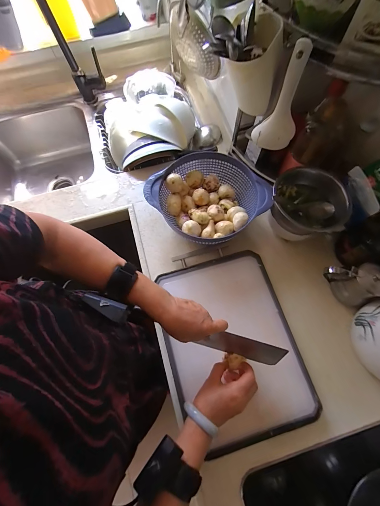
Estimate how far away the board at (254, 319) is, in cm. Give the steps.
Edge pixels: (196, 264), (262, 441)
Actual size ≈ 40.8 cm
Apparent size = √((262 - 196)² + (441 - 264)²) = 189 px
Focal length ≈ 230 px
Distance from the camera = focal length × actual size / apparent size = 230 × 40.8 / 189 = 49.7 cm
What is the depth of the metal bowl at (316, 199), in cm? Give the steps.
Edge pixels: (270, 208), (351, 208)
Actual size ≈ 18.6 cm
Apparent size = 351 - 270 = 81 px
Distance from the camera = focal length × actual size / apparent size = 230 × 18.6 / 81 = 52.8 cm
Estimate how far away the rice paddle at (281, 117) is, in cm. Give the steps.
Edge pixels: (311, 40), (258, 147)
Actual size ≈ 20.6 cm
Apparent size = √((311 - 258)² + (147 - 40)²) = 119 px
Distance from the camera = focal length × actual size / apparent size = 230 × 20.6 / 119 = 39.8 cm
